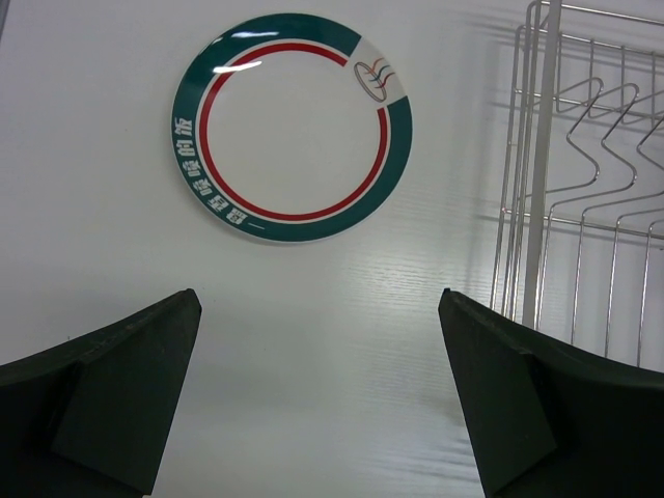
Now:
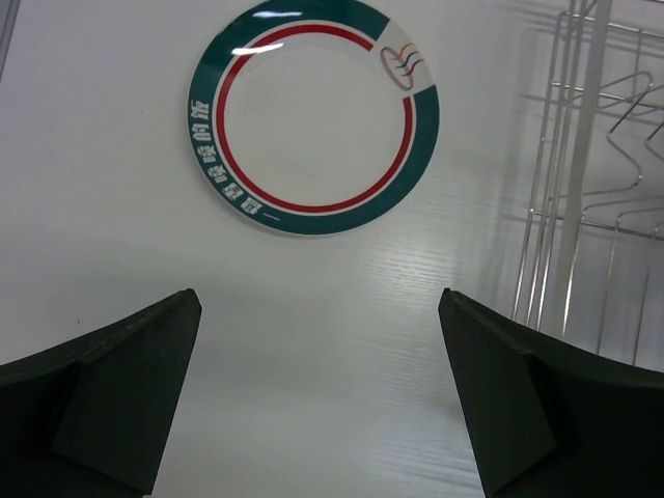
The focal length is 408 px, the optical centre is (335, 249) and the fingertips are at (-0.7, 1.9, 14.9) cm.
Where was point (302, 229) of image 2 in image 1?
[286, 237]
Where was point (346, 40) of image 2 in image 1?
[320, 57]
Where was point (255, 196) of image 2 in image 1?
[240, 207]
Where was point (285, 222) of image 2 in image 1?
[270, 231]
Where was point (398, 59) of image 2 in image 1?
[371, 73]
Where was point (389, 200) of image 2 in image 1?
[369, 206]
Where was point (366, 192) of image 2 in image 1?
[347, 199]
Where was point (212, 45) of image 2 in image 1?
[193, 64]
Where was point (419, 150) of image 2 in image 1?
[395, 158]
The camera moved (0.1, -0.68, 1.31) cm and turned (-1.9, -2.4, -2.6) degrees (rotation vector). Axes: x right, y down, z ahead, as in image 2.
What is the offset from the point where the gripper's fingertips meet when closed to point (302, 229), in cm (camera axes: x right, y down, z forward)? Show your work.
In image 1: (286, 237)
Lens distortion: small
With the camera's turn undone = (286, 237) rotated by (1.9, 2.4, 2.6) degrees = (304, 222)
Disparity in y = 222 − 229 = -7 px, too small to triangulate
Estimated depth ≈ 31.8 cm
Right of the camera = (x − centre x) × depth ÷ focal length = (302 − 335) × 31.8 ÷ 408 = -2.6 cm
Down from the camera = (y − centre y) × depth ÷ focal length = (229 − 249) × 31.8 ÷ 408 = -1.6 cm
From the fingertips = (right, down, depth) − fingertips = (-2.6, -1.6, 31.8) − (-0.7, 1.9, 14.9) = (-1.9, -3.5, 16.9) cm
Between the fingers? no
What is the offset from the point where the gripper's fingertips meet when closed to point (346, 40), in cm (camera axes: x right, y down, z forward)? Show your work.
In image 1: (320, 57)
Lens distortion: small
With the camera's turn undone = (320, 57) rotated by (1.9, 2.4, 2.6) degrees = (346, 40)
Disparity in x = 346 − 346 = 0 px, too small to triangulate
Estimated depth ≈ 33.7 cm
Right of the camera ≈ 0.8 cm
Down from the camera ≈ -17.4 cm
From the fingertips = (right, down, depth) − fingertips = (0.8, -17.4, 33.7) − (-0.7, 1.9, 14.9) = (1.5, -19.3, 18.8) cm
Between the fingers? no
